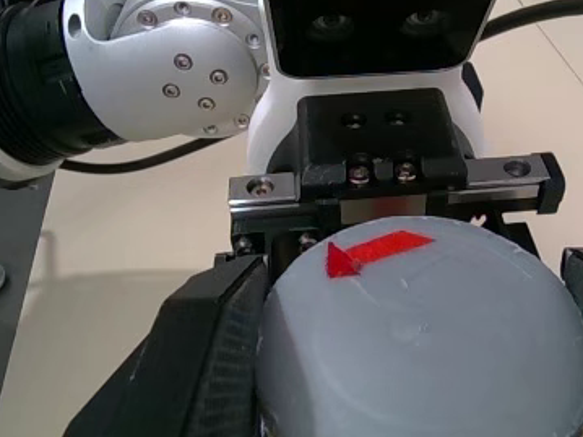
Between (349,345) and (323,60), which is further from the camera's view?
(323,60)

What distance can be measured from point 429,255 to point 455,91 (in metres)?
0.070

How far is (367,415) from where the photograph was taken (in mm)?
80

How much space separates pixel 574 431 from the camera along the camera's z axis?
0.077 metres

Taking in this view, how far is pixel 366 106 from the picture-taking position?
14.9cm

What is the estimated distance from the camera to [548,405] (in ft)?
0.260

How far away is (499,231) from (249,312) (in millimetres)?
72

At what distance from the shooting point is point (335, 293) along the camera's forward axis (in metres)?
0.095

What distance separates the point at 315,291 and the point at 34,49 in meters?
0.171

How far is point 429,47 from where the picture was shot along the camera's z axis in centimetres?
13.4

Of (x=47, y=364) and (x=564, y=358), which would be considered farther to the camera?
(x=47, y=364)

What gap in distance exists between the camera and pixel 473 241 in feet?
0.333

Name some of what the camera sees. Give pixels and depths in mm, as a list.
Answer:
- grey ribbed lid (421, 363): 84 mm

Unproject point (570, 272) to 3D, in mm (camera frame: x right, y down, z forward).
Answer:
(45, 9, 100)

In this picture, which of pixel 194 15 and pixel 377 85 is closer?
pixel 377 85

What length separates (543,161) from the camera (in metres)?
0.140

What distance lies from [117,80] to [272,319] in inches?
5.96

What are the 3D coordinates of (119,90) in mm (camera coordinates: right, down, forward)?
(-58, -43, 226)
